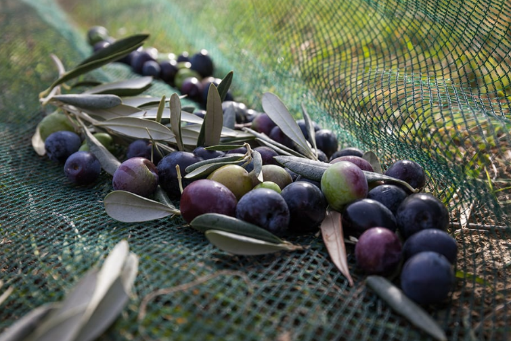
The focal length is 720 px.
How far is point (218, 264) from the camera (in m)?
0.236
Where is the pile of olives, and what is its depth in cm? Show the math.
Position in the image: (287, 194)
Opposite edges: (47, 116), (456, 245)
Size in pixels = sqrt((456 - 47)**2 + (245 - 116)**2) = 429 px
Physical size ~ 15.0 cm
Distance = focal length * physical size / size in pixels = 720 * 15.0 / 429 = 25.2 cm
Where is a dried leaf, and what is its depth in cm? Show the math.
Position in the image: (246, 243)
Opposite edges: (206, 237), (302, 249)
Size in pixels = sqrt((302 - 206)**2 + (249 - 237)**2) = 97 px
Physical size ~ 3.2 cm
Distance = focal length * physical size / size in pixels = 720 * 3.2 / 97 = 23.8 cm
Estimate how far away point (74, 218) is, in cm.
27.2
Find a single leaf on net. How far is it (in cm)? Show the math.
Position in the image: (100, 59)
Opposite edges: (39, 94), (147, 34)
Size in pixels = sqrt((147 - 39)**2 + (94 - 34)**2) = 124 px
Physical size ~ 5.9 cm
Distance = focal length * physical size / size in pixels = 720 * 5.9 / 124 = 34.3 cm
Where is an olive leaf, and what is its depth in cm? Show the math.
Position in the image: (321, 166)
Opposite edges: (273, 157), (418, 189)
Size in pixels = sqrt((418 - 273)**2 + (189 - 157)**2) = 148 px
Physical size ~ 5.5 cm
Distance = focal length * physical size / size in pixels = 720 * 5.5 / 148 = 26.8 cm
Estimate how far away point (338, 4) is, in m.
0.376
